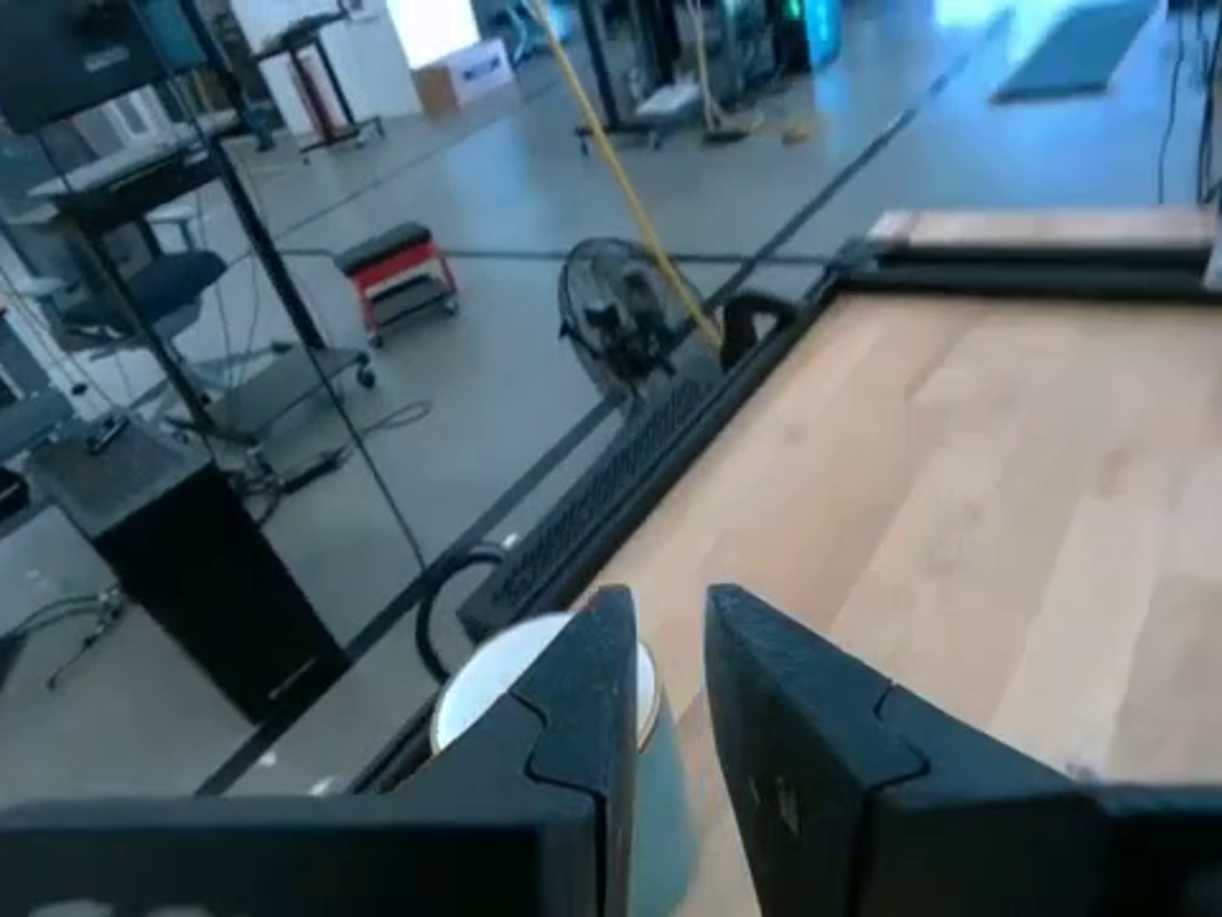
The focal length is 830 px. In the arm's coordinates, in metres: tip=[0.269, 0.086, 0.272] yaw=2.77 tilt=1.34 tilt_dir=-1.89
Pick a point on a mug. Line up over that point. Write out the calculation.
Mug: pixel (665, 836)
Going straight down, the gripper lands: below the image
Error right in the image ≈ -0.037 m
Error up in the image ≈ 0.117 m
Image right, in the arm's axes = (cos(yaw), sin(yaw)) = (cos(2.77), sin(2.77)) = (-0.932, 0.363)
Image up, in the arm's axes = (-sin(yaw), cos(yaw)) = (-0.363, -0.932)
Move = error right * image right + error up * image up = -0.037 * (-0.932, 0.363) + 0.117 * (-0.363, -0.932) = (-0.008, -0.122) m
Target = tip + move = (0.269, 0.086) + (-0.008, -0.122) = (0.261, -0.036) m
Length of the move = sqrt((-0.008)^2 + (-0.122)^2) = 0.122 m
Lined up to begin with (within 0.02 m)? 0.122 >= 0.02, so no
